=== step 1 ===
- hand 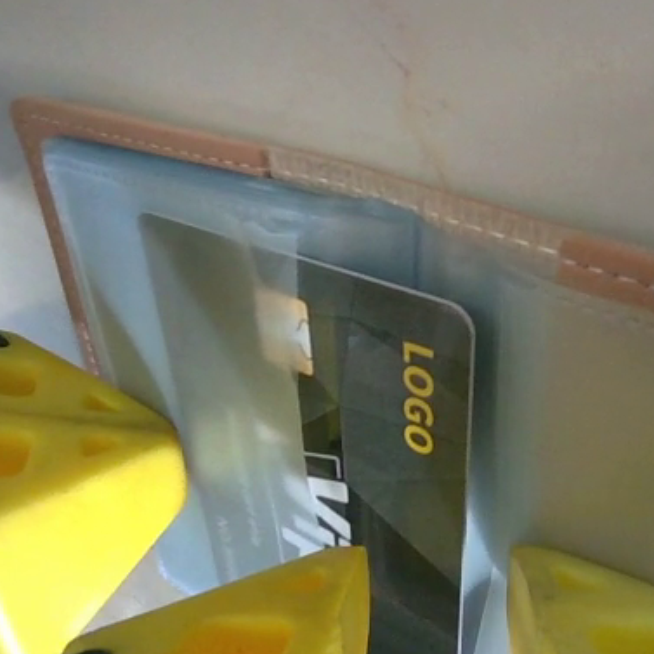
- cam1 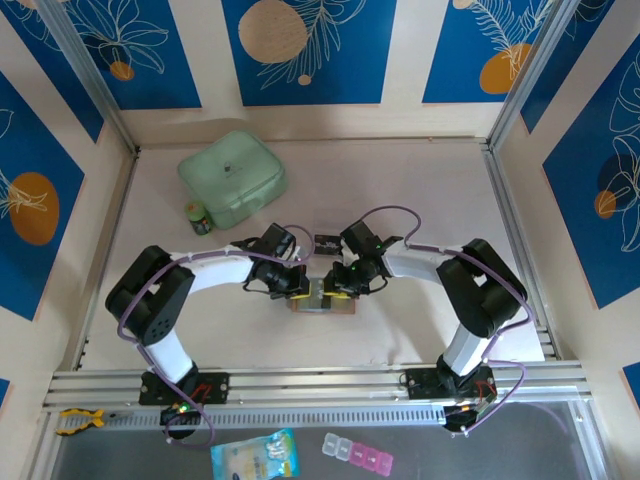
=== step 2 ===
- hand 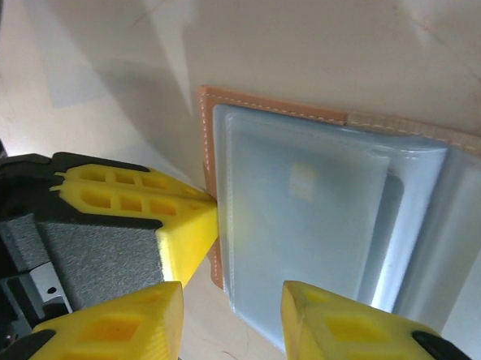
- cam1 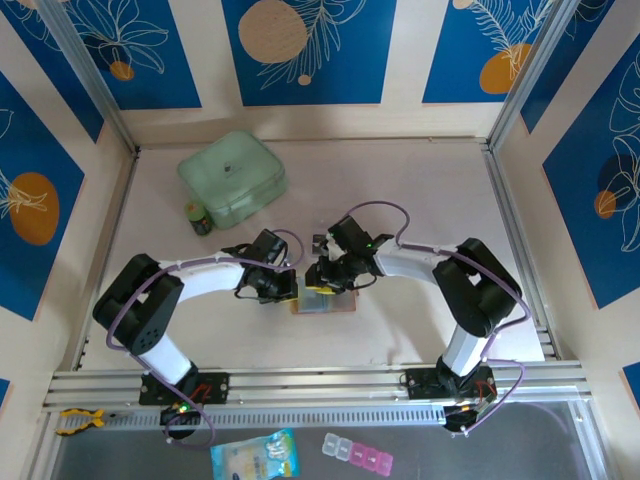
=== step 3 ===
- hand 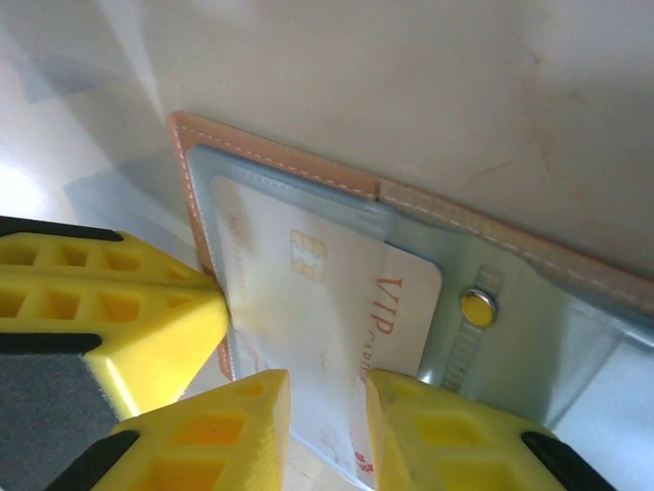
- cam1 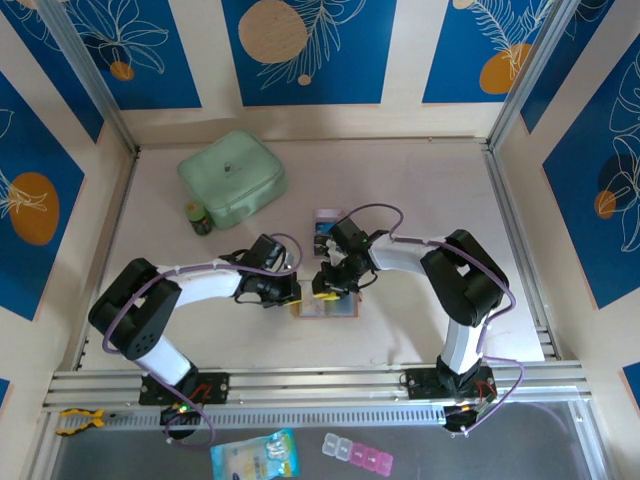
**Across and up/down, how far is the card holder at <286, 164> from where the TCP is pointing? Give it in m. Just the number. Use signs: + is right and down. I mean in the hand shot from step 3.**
-0.009, -0.050

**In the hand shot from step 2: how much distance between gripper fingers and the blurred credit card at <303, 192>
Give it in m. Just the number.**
0.037

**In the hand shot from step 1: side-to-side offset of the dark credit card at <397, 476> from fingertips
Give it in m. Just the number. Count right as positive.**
-0.006

